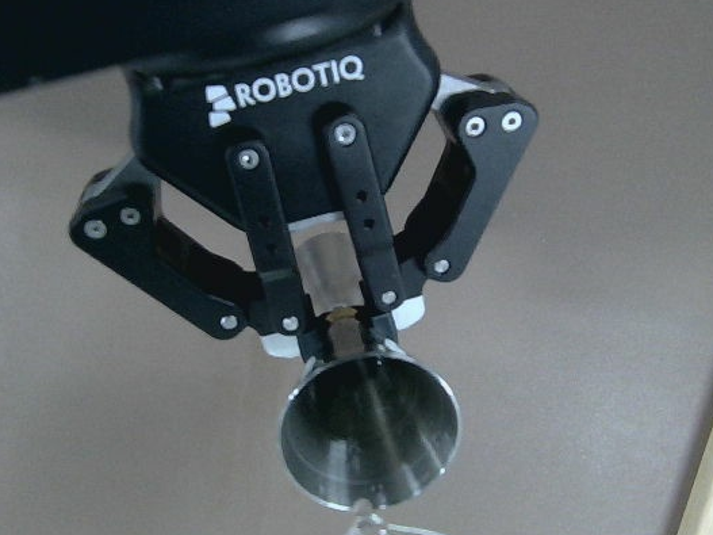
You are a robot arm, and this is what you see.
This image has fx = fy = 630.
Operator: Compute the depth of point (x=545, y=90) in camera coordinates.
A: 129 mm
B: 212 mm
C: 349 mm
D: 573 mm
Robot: C
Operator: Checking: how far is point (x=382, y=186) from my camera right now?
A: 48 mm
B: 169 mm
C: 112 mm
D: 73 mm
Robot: B
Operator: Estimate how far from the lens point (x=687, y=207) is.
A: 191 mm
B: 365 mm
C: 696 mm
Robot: B
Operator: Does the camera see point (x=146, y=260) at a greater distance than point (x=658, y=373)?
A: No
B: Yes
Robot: A
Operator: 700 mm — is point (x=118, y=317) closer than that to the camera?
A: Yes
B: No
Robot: A
